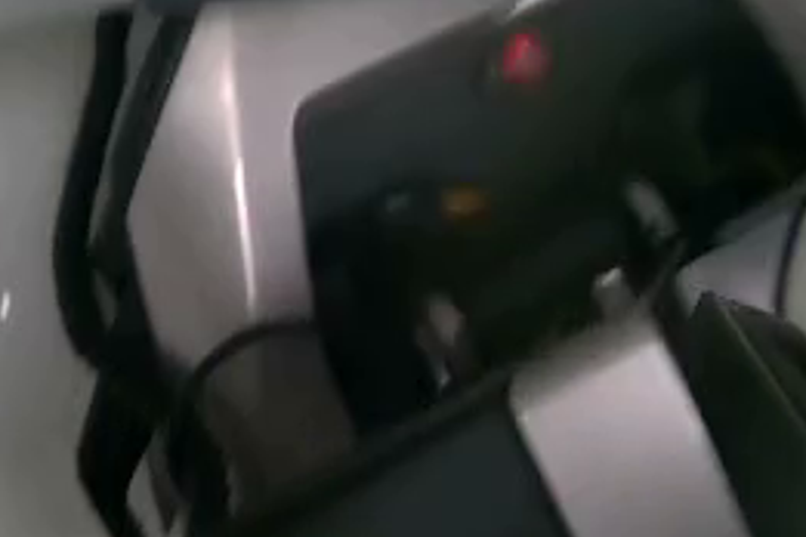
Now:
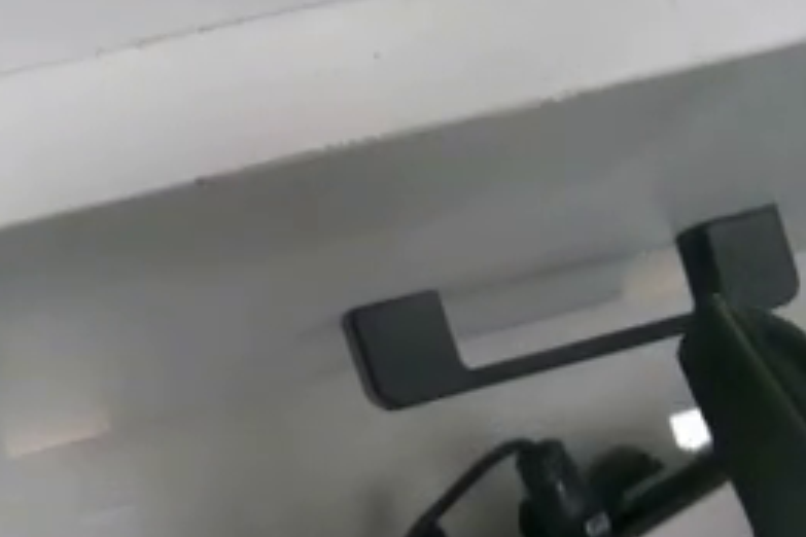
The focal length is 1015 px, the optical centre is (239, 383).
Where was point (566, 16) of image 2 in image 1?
out of view
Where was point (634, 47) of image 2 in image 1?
out of view
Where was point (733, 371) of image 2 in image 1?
on the gripper
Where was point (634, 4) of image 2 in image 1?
out of view
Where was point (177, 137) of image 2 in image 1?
out of view
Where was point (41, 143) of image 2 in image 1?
out of view
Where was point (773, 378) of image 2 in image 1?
on the gripper
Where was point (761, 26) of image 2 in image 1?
out of view
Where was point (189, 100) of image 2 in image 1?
out of view
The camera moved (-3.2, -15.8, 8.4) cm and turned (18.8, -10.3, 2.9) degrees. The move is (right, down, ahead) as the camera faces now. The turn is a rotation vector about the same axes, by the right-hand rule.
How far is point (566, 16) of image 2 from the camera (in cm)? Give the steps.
In image 1: out of view, so can't triangulate
Estimated depth ≈ 11.7 cm
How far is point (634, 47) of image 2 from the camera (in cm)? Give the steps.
In image 1: out of view, so can't triangulate
Estimated depth ≈ 11.5 cm
